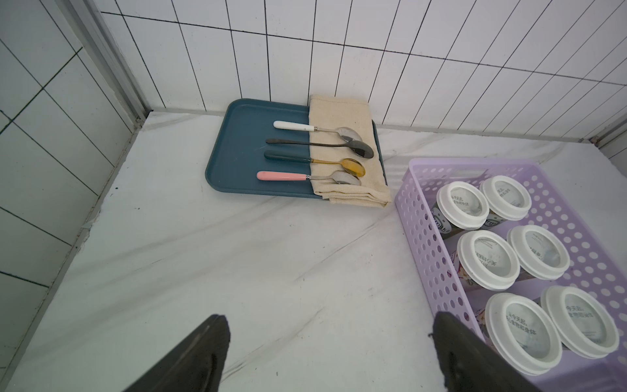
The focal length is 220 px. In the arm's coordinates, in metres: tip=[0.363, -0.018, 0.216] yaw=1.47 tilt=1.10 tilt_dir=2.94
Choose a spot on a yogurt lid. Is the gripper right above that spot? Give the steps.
Yogurt lid: pixel (540, 251)
Going straight down, the gripper lands at: (292, 348)
Offset right in the image ≈ 0.318 m
Offset up in the image ≈ 0.098 m
Image right, in the arm's axes = (cos(yaw), sin(yaw)) = (cos(1.47), sin(1.47)) = (0.101, 0.995)
Image up, in the arm's axes = (-sin(yaw), cos(yaw)) = (-0.995, 0.101)
Move = offset right × image right + offset up × image up = 0.318 × (0.101, 0.995) + 0.098 × (-0.995, 0.101) = (-0.065, 0.326) m
Goal = tip + move = (0.363, -0.018) + (-0.065, 0.326) = (0.298, 0.308) m
Length of the move = √((-0.065)² + 0.326²) = 0.332 m
Lined up (within 0.02 m)? 0.332 ≥ 0.02, so no
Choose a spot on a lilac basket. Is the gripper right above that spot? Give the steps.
Lilac basket: pixel (438, 272)
Going straight down, the gripper lands at: (292, 348)
Offset right in the image ≈ 0.177 m
Offset up in the image ≈ 0.074 m
Image right, in the arm's axes = (cos(yaw), sin(yaw)) = (cos(1.47), sin(1.47)) = (0.101, 0.995)
Image up, in the arm's axes = (-sin(yaw), cos(yaw)) = (-0.995, 0.101)
Move = offset right × image right + offset up × image up = 0.177 × (0.101, 0.995) + 0.074 × (-0.995, 0.101) = (-0.056, 0.184) m
Goal = tip + move = (0.363, -0.018) + (-0.056, 0.184) = (0.307, 0.166) m
Length of the move = √((-0.056)² + 0.184²) = 0.192 m
Lined up (within 0.02 m)? 0.192 ≥ 0.02, so no
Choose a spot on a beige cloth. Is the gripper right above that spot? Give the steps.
Beige cloth: pixel (334, 113)
Going straight down, the gripper lands at: (292, 348)
Offset right in the image ≈ 0.058 m
Offset up in the image ≈ 0.388 m
Image right, in the arm's axes = (cos(yaw), sin(yaw)) = (cos(1.47), sin(1.47)) = (0.101, 0.995)
Image up, in the arm's axes = (-sin(yaw), cos(yaw)) = (-0.995, 0.101)
Move = offset right × image right + offset up × image up = 0.058 × (0.101, 0.995) + 0.388 × (-0.995, 0.101) = (-0.380, 0.097) m
Goal = tip + move = (0.363, -0.018) + (-0.380, 0.097) = (-0.017, 0.079) m
Length of the move = √((-0.380)² + 0.097²) = 0.392 m
Lined up (within 0.02 m)? 0.392 ≥ 0.02, so no
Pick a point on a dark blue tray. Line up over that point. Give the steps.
Dark blue tray: pixel (236, 161)
Going straight down, the gripper lands at: (292, 348)
Offset right in the image ≈ -0.118 m
Offset up in the image ≈ 0.259 m
Image right, in the arm's axes = (cos(yaw), sin(yaw)) = (cos(1.47), sin(1.47)) = (0.101, 0.995)
Image up, in the arm's axes = (-sin(yaw), cos(yaw)) = (-0.995, 0.101)
Move = offset right × image right + offset up × image up = -0.118 × (0.101, 0.995) + 0.259 × (-0.995, 0.101) = (-0.270, -0.091) m
Goal = tip + move = (0.363, -0.018) + (-0.270, -0.091) = (0.093, -0.109) m
Length of the move = √((-0.270)² + (-0.091)²) = 0.285 m
Lined up before the move (within 0.02 m)? 0.285 ≥ 0.02, so no
